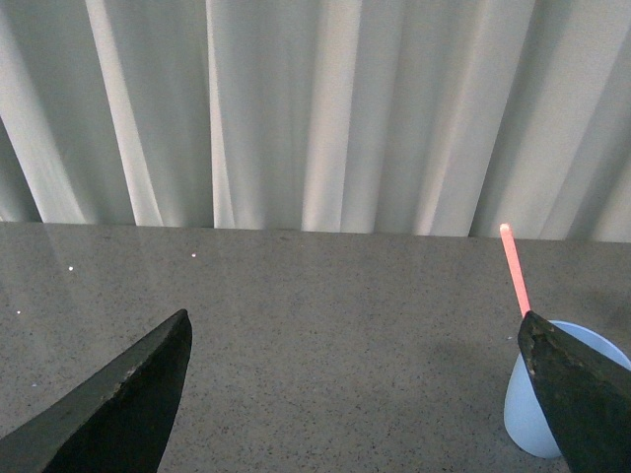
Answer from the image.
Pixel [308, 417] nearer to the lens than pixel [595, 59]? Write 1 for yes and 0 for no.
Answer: 1
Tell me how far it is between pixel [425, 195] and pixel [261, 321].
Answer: Estimated: 13.5in.
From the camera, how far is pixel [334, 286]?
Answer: The camera is 21.4in from pixel [334, 286].
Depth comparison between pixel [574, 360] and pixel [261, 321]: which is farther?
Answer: That would be pixel [261, 321].
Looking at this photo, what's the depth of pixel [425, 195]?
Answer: 25.3in, roughly.
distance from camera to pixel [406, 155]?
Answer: Roughly 24.2in.
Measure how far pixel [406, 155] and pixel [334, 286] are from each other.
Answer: I get 9.4in.
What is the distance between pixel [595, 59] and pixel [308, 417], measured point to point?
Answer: Looks like 21.8in.
